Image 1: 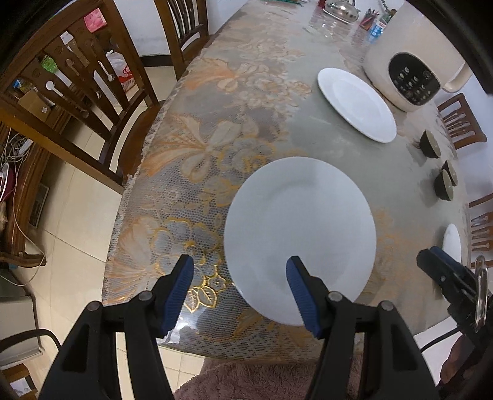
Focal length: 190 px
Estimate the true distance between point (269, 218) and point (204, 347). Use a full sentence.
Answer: A straight line from point (269, 218) to point (204, 347) would be 12.8 cm long.
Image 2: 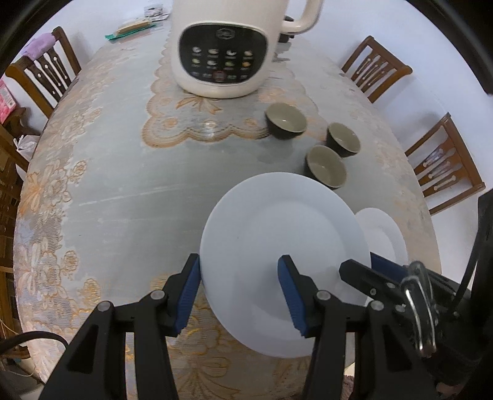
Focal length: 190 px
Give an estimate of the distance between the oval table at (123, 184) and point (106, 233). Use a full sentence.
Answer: distance from the oval table at (123, 184) to point (106, 233) is roughly 6.1 cm
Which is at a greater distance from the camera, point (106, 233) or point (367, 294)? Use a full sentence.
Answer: Between point (106, 233) and point (367, 294), the one lying at greater depth is point (106, 233).
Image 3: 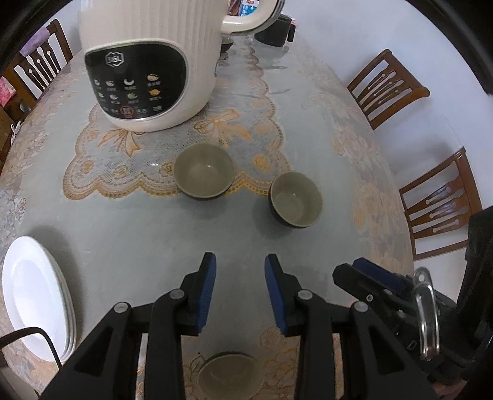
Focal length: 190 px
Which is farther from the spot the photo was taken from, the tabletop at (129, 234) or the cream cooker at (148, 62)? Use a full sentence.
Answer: Of the two, the tabletop at (129, 234) and the cream cooker at (148, 62), the farther is the tabletop.
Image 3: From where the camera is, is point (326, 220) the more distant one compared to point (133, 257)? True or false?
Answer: true
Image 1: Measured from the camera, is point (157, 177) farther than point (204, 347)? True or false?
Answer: true
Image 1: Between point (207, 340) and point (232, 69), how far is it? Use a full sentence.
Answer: The Euclidean distance from point (232, 69) to point (207, 340) measures 31.6 cm.
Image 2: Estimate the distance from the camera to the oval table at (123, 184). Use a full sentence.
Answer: Measured from the camera, the oval table at (123, 184) is 18.9 cm away.
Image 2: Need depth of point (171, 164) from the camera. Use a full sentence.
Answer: The distance from the camera to point (171, 164) is 20.8 cm.
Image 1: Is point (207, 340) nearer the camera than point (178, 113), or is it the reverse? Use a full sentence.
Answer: Between point (207, 340) and point (178, 113), the one closer to the camera is point (207, 340).
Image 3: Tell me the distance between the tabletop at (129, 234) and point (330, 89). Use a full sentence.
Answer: Between the tabletop at (129, 234) and point (330, 89), the distance is 48.8 cm.
